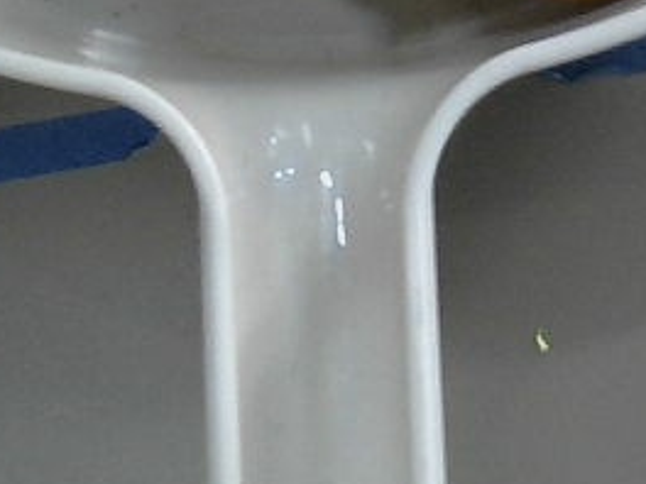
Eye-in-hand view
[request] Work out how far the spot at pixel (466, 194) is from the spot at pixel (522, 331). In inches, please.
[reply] 1.1 in.
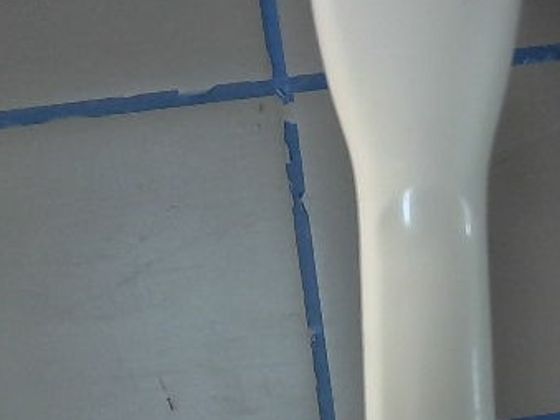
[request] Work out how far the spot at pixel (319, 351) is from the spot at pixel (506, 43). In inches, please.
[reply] 15.7 in.
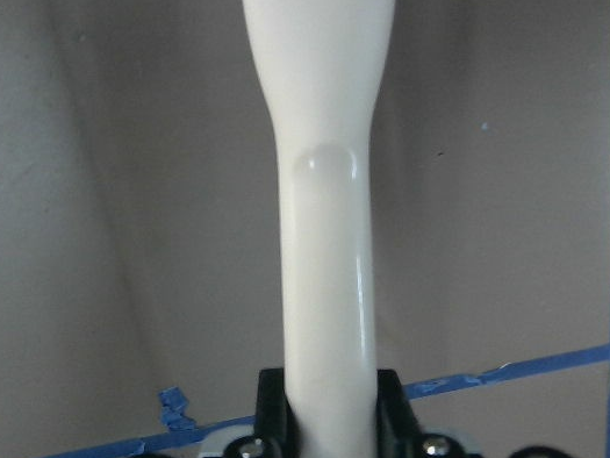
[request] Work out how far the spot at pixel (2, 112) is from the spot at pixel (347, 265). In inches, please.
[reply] 7.1 in.
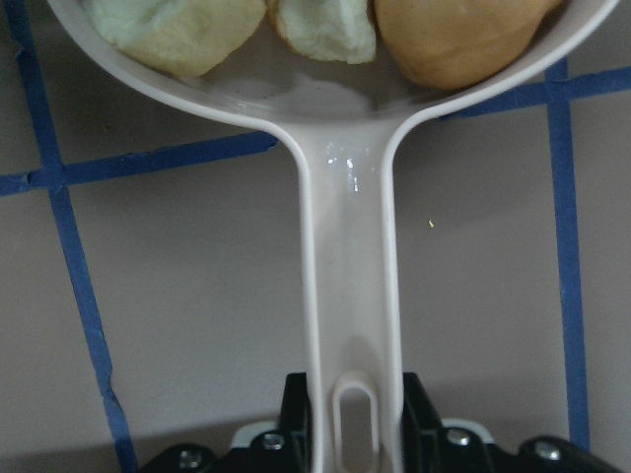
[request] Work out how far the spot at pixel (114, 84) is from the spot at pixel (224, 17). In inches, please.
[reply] 3.2 in.
